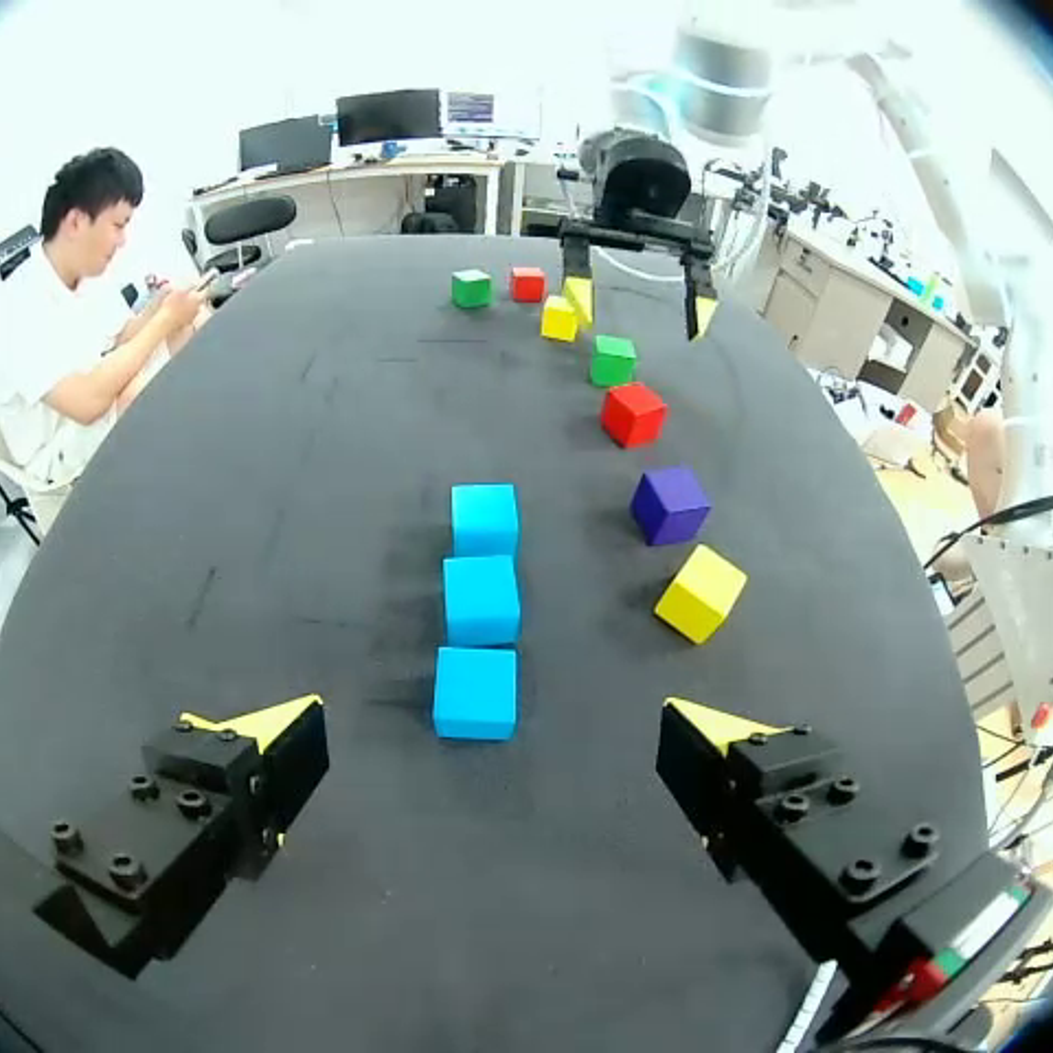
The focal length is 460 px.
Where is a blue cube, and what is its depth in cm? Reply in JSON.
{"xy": [477, 681], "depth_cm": 17.1}
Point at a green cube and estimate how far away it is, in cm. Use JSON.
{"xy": [613, 360], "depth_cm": 32.6}
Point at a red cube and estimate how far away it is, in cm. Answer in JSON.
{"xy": [632, 411], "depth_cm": 27.9}
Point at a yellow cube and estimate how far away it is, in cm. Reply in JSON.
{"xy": [700, 597], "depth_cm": 19.5}
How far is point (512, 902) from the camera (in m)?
0.139
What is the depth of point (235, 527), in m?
0.245
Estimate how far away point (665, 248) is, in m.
0.323
